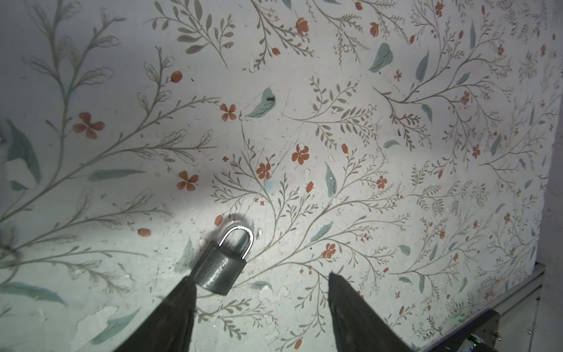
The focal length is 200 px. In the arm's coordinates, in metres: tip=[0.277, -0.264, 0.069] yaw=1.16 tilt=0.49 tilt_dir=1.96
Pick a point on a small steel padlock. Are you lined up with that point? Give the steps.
Small steel padlock: at (220, 265)
Where the gripper would land: (233, 232)
Gap right in the image ≈ -0.013 m
Gap up in the image ≈ -0.015 m
Image right, in the arm's axes = (cos(yaw), sin(yaw)) = (cos(1.16), sin(1.16)) = (0.399, 0.917)
Image up, in the arm's axes = (-sin(yaw), cos(yaw)) = (-0.917, 0.399)
Move = gap right × image right + gap up × image up = -0.013 × (0.399, 0.917) + (-0.015) × (-0.917, 0.399) = (0.009, -0.018) m
New position = tip + move = (0.277, -0.264) + (0.009, -0.018) = (0.286, -0.282) m
Length of the move = √(0.009² + (-0.018)²) = 0.02012 m
Lined up (within 0.02 m)? 0.02012 ≥ 0.02, so no
